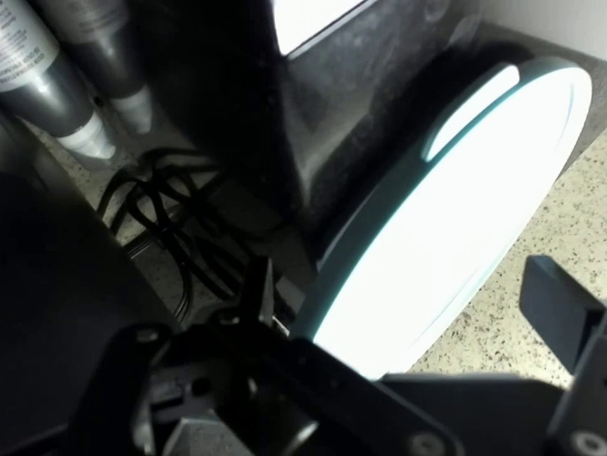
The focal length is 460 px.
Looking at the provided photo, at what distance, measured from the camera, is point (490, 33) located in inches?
6.48

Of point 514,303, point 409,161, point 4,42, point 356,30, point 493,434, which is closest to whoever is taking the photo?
point 493,434

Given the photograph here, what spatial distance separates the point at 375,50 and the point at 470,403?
0.295ft

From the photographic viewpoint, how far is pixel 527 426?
83mm

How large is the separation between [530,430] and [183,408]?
7.8 centimetres

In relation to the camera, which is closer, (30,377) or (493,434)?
(493,434)

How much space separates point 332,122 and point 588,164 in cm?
45.5

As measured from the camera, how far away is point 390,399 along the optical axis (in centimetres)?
7.9

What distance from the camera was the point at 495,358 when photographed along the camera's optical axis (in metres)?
0.376

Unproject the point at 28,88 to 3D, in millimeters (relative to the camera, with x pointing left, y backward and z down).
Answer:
(167, -287, -85)

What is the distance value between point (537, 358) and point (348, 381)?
34.8cm

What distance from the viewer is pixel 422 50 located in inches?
5.53

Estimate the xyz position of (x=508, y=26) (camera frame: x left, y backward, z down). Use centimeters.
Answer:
(-7.6, -17.1, -7.5)

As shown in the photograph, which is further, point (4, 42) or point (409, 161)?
point (4, 42)

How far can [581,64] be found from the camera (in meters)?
0.262

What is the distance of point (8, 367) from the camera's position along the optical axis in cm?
13.2

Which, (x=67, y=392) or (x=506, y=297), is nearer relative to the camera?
(x=67, y=392)

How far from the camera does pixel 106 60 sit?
0.304 m

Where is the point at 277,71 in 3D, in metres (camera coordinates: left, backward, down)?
(0.006, -0.106, -0.036)

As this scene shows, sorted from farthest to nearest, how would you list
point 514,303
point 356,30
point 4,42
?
point 514,303, point 4,42, point 356,30

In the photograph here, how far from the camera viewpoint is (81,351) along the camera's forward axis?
0.149m

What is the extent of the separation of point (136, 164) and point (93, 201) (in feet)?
0.180

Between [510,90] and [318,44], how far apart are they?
8.6cm
